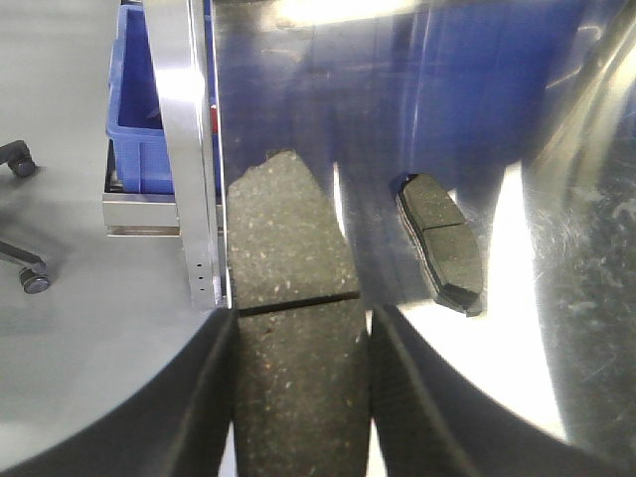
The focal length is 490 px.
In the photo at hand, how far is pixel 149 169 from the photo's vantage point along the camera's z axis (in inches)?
33.19

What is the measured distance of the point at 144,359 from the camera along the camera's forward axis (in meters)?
1.071

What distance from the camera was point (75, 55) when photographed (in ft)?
4.935

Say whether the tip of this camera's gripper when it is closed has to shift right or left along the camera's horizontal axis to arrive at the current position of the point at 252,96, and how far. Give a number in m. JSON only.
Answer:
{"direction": "left", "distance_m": 0.045}

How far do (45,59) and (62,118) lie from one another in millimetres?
265

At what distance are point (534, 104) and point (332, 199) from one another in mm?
226

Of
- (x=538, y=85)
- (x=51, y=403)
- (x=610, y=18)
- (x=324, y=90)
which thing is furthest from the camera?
(x=51, y=403)

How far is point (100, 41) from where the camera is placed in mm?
1556

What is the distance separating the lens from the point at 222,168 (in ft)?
1.188

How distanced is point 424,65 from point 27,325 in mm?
1027

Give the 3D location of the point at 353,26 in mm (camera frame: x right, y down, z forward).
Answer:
(47, -189, 488)

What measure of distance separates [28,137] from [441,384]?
1445 mm

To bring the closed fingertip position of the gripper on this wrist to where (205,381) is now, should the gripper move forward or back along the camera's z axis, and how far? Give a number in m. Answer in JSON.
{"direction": "back", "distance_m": 0.036}

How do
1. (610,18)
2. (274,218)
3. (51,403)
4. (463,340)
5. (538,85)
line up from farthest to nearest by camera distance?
1. (51,403)
2. (610,18)
3. (538,85)
4. (463,340)
5. (274,218)

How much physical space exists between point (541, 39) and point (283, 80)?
28.1 cm

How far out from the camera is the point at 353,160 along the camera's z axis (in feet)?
1.247

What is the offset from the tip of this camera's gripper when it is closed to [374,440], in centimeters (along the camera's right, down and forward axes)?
(3.4, 8.4, 13.1)

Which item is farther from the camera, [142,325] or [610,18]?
[142,325]

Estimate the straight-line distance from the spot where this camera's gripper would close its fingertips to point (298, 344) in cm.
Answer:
0.8

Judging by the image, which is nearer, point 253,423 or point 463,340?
point 253,423

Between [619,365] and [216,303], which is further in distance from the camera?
[216,303]

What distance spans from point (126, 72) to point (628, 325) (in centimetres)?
85.0

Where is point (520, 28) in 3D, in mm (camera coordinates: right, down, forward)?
(224, -197, 517)

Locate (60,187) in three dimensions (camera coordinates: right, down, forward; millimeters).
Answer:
(-615, -73, 1237)

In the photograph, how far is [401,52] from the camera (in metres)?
0.471

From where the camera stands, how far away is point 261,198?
13.9cm

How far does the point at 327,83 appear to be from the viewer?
430 mm
